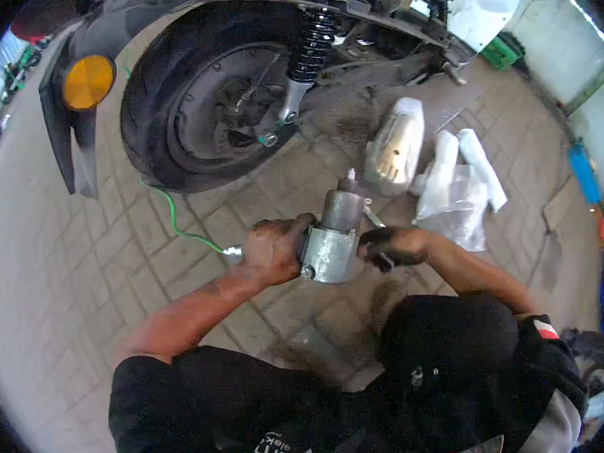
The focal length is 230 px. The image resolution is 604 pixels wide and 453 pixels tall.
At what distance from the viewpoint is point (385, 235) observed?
40.3 centimetres

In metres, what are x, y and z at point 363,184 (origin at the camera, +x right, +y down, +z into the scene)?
(0.188, -0.131, 0.693)

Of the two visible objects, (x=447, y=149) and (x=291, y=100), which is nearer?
(x=291, y=100)

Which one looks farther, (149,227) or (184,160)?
(149,227)

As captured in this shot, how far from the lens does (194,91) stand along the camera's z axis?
296mm

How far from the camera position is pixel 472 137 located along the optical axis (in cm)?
71.1

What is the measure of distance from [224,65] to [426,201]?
2.162ft

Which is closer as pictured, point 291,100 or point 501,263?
point 291,100

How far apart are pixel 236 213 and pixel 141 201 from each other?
36.2cm

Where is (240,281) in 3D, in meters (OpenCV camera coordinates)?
(-0.090, 0.081, 0.325)

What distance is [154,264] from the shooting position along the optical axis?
615mm

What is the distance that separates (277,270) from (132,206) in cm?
65.3

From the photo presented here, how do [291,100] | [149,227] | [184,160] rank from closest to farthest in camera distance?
[291,100], [184,160], [149,227]

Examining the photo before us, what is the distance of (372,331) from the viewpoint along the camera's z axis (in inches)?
23.02

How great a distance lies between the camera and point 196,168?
448mm

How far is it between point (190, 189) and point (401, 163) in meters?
0.59

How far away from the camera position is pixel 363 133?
73.8 centimetres

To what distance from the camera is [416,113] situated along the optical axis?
730mm

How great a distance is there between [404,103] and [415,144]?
0.659 feet

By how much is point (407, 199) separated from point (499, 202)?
0.45 meters

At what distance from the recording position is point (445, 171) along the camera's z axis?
0.65 m

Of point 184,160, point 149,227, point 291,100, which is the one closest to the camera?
point 291,100

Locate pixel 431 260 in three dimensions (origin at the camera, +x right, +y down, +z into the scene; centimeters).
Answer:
(22.0, 5.9, 34.8)
